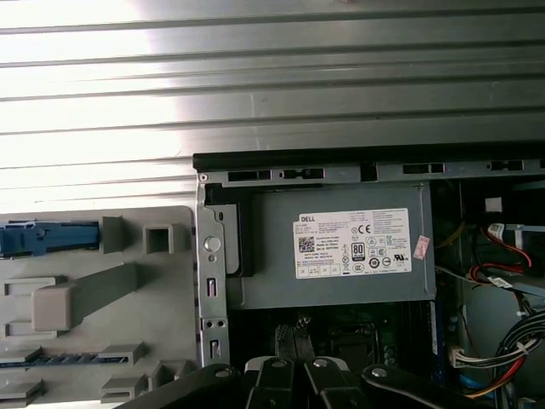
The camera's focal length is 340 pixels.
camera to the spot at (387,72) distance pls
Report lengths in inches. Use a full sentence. The camera is separated from the spot at (387,72) by 15.1 in.
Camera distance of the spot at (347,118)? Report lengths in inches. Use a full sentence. The spot at (347,118) appears at a camera distance of 15.0 in.
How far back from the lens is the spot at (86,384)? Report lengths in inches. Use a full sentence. The estimated depth of the spot at (86,384) from the camera is 14.2 in.
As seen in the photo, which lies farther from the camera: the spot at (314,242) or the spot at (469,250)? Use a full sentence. Looking at the spot at (314,242) and the spot at (469,250), the one further back is the spot at (469,250).
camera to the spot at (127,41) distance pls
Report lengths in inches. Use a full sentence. Relative to the camera, the spot at (127,41) sits at a depth of 15.0 in.
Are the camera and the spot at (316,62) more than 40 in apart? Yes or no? no
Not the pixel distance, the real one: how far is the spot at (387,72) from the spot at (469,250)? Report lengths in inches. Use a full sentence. The distance of the spot at (387,72) from the spot at (469,250) is about 8.7 in.
